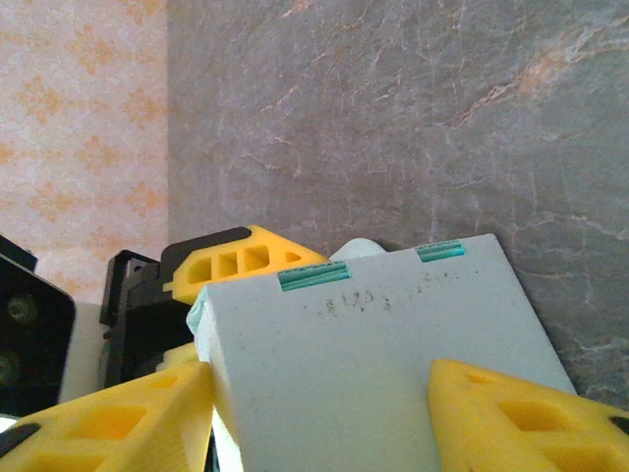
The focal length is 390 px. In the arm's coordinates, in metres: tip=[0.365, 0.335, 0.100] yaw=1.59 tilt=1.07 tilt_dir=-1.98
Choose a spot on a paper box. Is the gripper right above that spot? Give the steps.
Paper box: pixel (365, 333)
Spot straight below the gripper: (320, 377)
Offset right in the image ≈ 0.003 m
Offset up in the image ≈ 0.010 m
Image right, in the arm's axes = (cos(yaw), sin(yaw)) = (cos(1.59), sin(1.59)) = (-0.019, 1.000)
Image up, in the arm's axes = (-sin(yaw), cos(yaw)) = (-1.000, -0.019)
Move = offset right * image right + offset up * image up = 0.003 * (-0.019, 1.000) + 0.010 * (-1.000, -0.019) = (-0.010, 0.003) m
Goal = tip + move = (0.365, 0.335) + (-0.010, 0.003) = (0.355, 0.338) m
Distance to move = sqrt((-0.010)^2 + 0.003^2) = 0.010 m
Lined up (within 0.02 m)? 0.010 < 0.02, so yes
